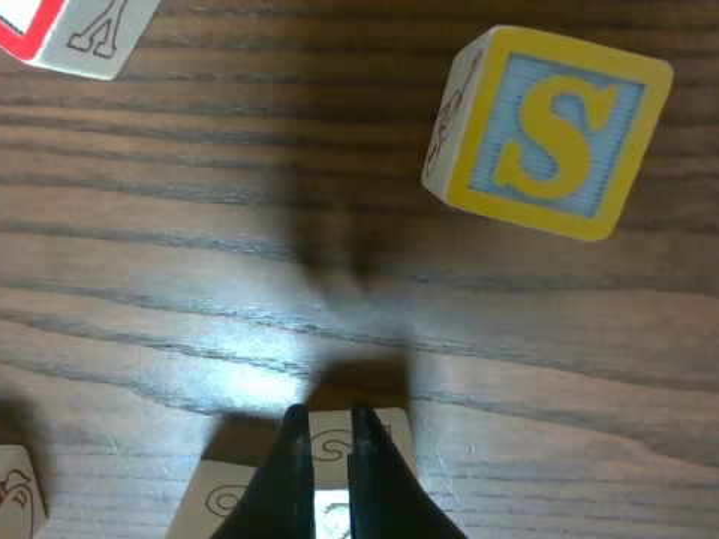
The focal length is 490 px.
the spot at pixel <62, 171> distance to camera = 112 mm
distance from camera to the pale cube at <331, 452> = 116 mm
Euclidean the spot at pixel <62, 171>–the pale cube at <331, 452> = 94 mm
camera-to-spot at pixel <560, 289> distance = 121 mm
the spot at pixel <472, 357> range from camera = 126 mm
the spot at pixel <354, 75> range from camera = 107 mm
